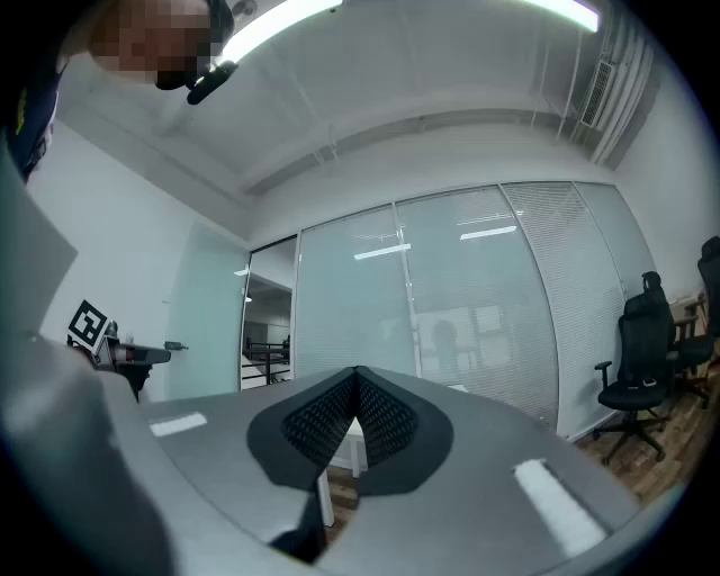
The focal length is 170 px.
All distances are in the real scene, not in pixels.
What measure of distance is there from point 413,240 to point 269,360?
2774mm

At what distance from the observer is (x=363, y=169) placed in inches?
73.86

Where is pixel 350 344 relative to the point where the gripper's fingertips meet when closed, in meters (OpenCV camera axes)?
(-0.054, 0.447, 1.230)

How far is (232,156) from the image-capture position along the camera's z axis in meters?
1.839

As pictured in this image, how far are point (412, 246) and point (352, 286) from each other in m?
0.618

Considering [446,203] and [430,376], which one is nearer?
[430,376]

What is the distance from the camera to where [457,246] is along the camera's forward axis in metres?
1.250

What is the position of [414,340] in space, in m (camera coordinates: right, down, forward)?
(0.412, 0.412, 1.163)

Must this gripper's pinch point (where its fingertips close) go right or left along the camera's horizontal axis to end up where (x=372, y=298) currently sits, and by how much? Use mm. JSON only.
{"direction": "right", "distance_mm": 131}

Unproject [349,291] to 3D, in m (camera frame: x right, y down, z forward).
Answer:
(-0.075, 0.072, 1.474)

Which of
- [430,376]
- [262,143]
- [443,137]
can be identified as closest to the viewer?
[430,376]

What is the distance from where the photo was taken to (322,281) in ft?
5.257

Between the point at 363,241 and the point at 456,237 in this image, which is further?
the point at 363,241

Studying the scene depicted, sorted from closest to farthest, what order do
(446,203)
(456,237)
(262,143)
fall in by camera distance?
(456,237) → (446,203) → (262,143)

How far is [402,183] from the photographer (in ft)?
5.306

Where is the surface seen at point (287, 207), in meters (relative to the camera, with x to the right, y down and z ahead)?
(-0.993, -1.075, 2.172)

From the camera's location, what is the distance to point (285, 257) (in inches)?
90.95

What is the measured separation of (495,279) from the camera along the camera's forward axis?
1.076 meters

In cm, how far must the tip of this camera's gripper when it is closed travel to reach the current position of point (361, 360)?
128.7

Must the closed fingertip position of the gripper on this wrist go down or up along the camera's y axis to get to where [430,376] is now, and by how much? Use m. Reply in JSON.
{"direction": "down", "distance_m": 0.602}

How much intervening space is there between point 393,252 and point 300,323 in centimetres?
107.8

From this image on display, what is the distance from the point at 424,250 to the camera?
4.397 ft

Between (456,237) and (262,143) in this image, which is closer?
(456,237)

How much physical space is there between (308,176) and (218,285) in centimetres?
196.2

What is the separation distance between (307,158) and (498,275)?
281.1cm

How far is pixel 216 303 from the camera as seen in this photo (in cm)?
166.5

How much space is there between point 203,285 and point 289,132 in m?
2.208
